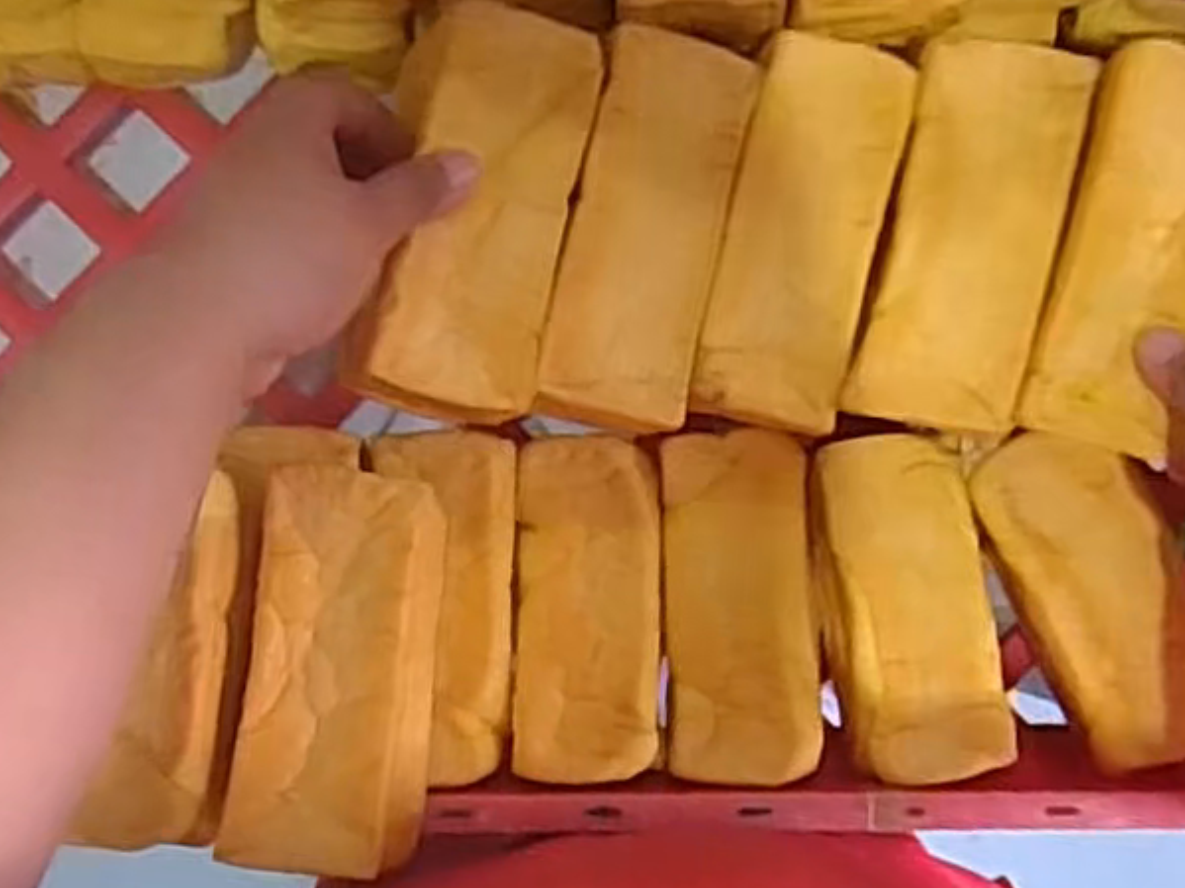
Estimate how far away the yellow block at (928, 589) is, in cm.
49.8
